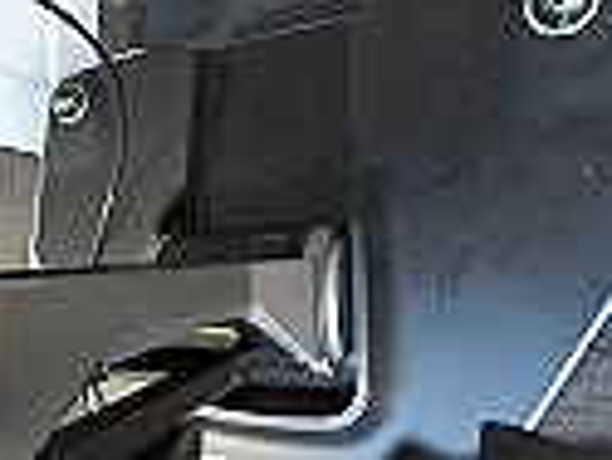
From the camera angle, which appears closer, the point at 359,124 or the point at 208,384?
the point at 208,384

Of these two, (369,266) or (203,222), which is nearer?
(369,266)

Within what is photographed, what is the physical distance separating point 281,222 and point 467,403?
0.239m

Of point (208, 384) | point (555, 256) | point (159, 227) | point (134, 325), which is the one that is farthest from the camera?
point (159, 227)

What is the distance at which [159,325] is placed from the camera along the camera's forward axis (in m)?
0.166

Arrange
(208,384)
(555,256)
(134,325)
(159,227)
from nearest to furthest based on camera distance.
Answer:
(134,325), (208,384), (555,256), (159,227)

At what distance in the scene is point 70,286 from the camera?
12.6 centimetres

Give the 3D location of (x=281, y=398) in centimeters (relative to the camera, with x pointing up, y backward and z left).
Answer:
(-16.9, -42.5, 2.5)

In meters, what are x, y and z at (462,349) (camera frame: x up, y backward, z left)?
(-0.101, -0.370, -0.131)

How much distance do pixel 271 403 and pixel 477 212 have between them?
0.853ft

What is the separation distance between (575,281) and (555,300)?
2.1 cm

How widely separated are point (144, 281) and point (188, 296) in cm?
3.2

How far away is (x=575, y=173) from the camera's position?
1.204ft

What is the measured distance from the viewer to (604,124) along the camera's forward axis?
36.6 centimetres

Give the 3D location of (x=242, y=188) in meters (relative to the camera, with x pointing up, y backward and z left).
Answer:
(0.047, -0.479, 0.073)

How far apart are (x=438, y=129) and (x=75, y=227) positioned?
43.0 cm

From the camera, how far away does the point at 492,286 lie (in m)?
0.371

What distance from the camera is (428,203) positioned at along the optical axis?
395 mm

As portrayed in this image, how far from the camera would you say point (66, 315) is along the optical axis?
0.402 feet

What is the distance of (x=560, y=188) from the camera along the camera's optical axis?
14.50 inches

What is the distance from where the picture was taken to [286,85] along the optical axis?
19.61 inches

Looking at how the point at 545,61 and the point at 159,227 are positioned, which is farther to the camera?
the point at 159,227

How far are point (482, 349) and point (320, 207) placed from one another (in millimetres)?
198
